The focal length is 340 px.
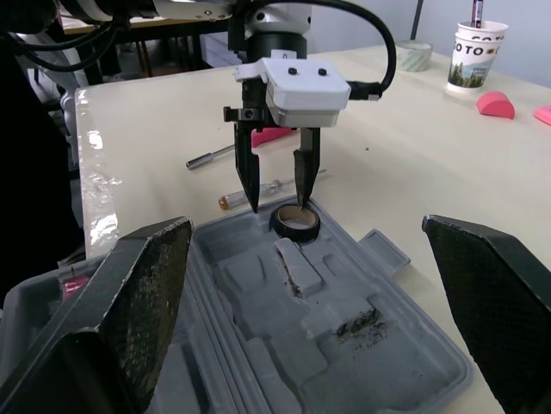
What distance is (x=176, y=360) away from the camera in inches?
7.79

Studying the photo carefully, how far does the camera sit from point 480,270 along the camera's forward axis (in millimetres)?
74

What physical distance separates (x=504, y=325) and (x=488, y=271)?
0.01 metres

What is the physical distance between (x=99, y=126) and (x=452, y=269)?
0.53 m

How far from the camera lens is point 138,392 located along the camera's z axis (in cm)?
6.4

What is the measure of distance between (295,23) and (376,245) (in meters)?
0.17

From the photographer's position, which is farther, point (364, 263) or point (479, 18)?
point (479, 18)

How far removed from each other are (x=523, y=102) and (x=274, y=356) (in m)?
0.60

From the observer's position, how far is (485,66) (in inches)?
20.36

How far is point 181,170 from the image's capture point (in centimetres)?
38.8

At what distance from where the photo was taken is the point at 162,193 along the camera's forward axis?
35.4 centimetres

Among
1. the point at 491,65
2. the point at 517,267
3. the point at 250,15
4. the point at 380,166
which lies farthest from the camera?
the point at 491,65

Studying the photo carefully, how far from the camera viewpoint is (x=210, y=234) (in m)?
0.28

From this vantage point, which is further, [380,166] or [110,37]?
[380,166]

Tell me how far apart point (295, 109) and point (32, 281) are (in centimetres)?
21.8

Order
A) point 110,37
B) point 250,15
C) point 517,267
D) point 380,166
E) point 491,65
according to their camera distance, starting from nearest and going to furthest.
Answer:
point 517,267 < point 250,15 < point 110,37 < point 380,166 < point 491,65

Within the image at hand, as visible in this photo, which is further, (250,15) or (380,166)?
(380,166)

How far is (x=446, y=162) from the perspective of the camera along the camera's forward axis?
0.40 m

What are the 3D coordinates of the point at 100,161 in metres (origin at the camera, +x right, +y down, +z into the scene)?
(-0.217, -0.059, 0.419)

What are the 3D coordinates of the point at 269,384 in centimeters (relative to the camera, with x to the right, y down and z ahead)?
(-0.2, 9.8, 18.6)

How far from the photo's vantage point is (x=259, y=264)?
0.26 metres

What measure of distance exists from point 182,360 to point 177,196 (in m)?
0.19

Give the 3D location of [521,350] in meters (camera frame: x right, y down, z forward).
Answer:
(0.047, 0.027, 0.063)
